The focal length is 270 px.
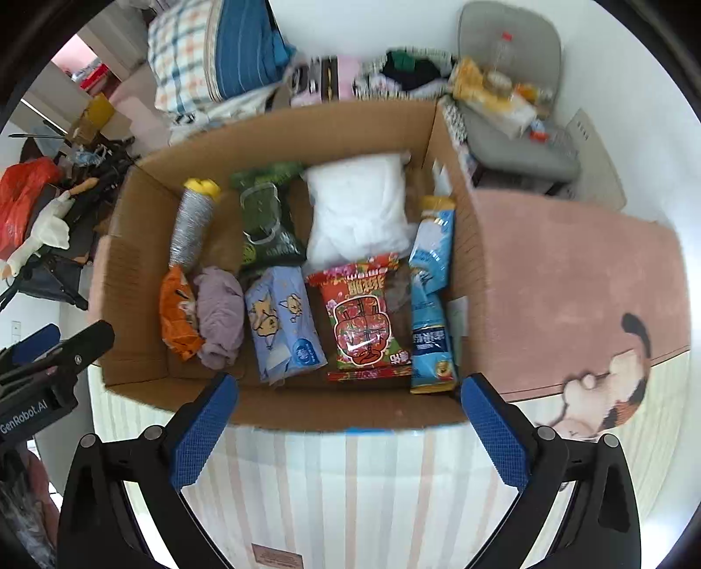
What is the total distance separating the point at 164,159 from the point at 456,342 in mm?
337

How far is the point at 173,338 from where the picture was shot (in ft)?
0.738

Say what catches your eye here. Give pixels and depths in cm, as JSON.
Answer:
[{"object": "open cardboard box", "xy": [132, 228], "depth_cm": 21.9}, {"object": "lilac cloth", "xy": [219, 315], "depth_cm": 22.9}, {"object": "red snack bag", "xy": [362, 315], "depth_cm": 21.4}, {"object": "blue pouch", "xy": [432, 299], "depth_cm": 20.7}, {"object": "green pack", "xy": [265, 219], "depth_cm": 23.4}, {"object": "orange snack bag", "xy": [175, 311], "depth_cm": 23.3}]

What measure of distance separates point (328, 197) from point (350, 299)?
8.8 centimetres

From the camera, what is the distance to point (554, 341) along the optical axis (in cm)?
23.5

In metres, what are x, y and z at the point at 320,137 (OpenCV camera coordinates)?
(-0.026, -0.151, 0.222)

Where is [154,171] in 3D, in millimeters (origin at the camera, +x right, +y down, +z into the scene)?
(-223, -146, 227)

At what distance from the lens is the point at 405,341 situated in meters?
0.228

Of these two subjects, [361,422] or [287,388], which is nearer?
[361,422]

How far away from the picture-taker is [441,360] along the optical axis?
0.194 metres

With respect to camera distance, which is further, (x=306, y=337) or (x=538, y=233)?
(x=538, y=233)

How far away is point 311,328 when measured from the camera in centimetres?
22.3

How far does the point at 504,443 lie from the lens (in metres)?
0.069

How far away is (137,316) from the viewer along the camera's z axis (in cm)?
22.9

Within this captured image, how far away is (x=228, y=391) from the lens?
9.7cm

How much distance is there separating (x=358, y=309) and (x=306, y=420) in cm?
9.6

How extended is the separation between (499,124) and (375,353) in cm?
75.4

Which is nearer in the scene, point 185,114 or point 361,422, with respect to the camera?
point 361,422
